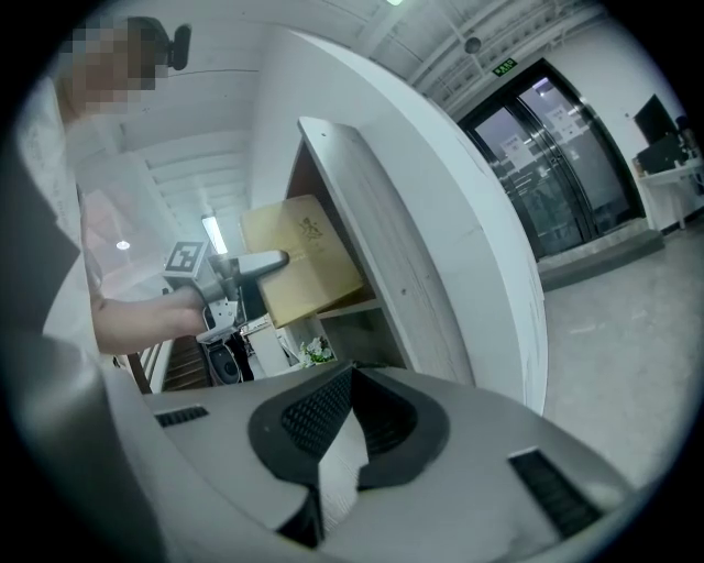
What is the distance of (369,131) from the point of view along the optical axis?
272 millimetres

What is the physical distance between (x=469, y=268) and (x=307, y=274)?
0.257 metres

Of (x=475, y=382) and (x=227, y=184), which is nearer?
(x=475, y=382)

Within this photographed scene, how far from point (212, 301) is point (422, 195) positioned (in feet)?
1.185

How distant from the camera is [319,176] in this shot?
310mm

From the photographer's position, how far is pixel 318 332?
0.892m

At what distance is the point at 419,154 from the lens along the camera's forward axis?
222mm

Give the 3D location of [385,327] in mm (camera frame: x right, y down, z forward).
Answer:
(82, 123, 405)

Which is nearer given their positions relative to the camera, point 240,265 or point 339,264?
point 240,265

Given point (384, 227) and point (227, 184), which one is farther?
point (227, 184)

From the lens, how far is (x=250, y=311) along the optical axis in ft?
0.868

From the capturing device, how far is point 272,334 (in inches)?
72.48

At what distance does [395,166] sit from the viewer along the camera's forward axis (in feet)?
0.862

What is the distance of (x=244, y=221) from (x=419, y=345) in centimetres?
35.9

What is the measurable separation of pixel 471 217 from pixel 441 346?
194 millimetres

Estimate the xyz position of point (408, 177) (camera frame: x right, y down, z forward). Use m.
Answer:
(0.096, -0.174, 0.252)

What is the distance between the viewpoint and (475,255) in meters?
0.210

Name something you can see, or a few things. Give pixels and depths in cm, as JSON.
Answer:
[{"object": "book", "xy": [303, 258], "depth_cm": 27.6}, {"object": "shelf", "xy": [385, 254], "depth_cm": 21.2}]
